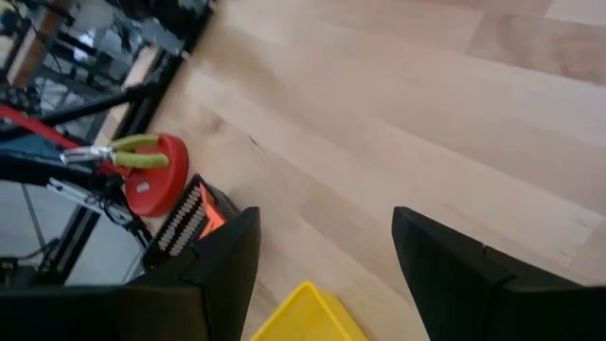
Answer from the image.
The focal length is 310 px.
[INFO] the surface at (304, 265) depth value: 34.5 cm
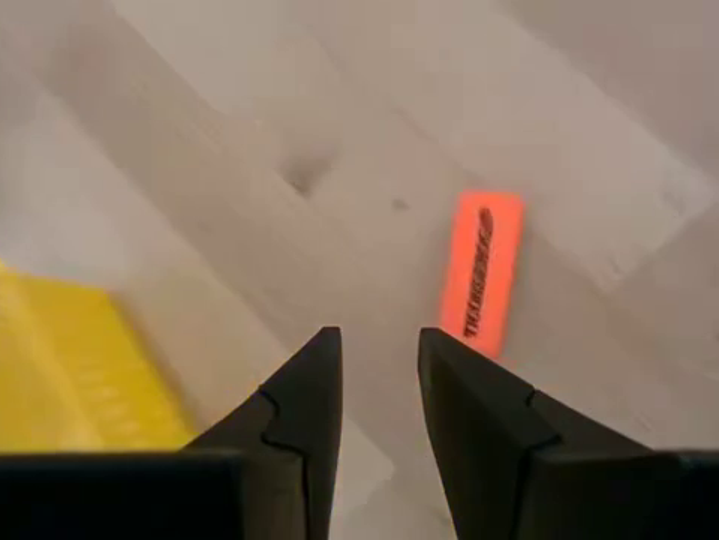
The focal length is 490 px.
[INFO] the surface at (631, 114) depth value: 15.8 cm
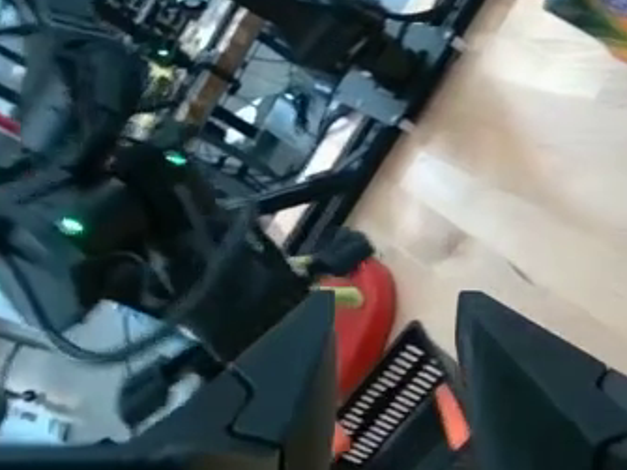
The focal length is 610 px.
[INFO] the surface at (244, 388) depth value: 7.1 cm
